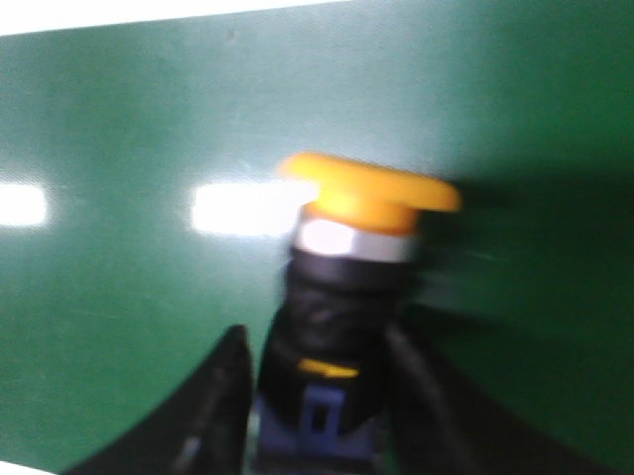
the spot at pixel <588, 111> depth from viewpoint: 11 centimetres
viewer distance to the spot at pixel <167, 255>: 14 centimetres
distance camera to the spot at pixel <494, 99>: 12 centimetres
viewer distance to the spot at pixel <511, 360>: 12 centimetres
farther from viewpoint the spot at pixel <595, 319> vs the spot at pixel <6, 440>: the spot at pixel <6, 440>
